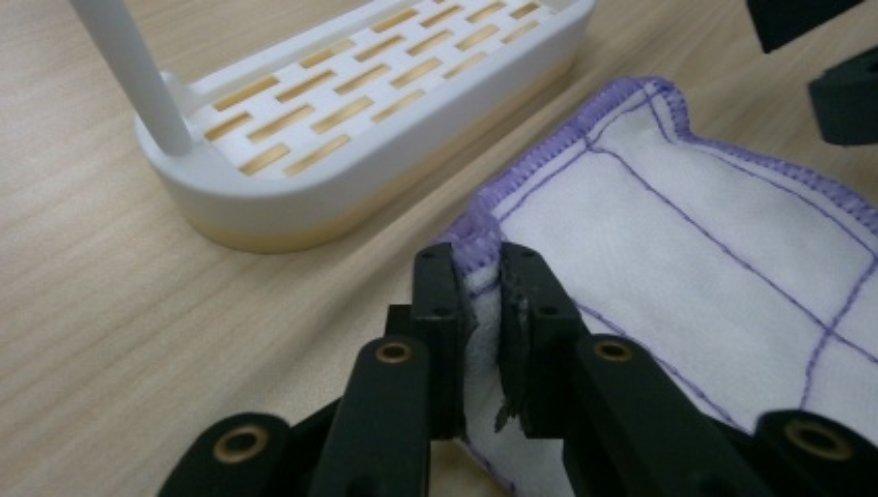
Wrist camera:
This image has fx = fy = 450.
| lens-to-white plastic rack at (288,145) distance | 0.128 metres |
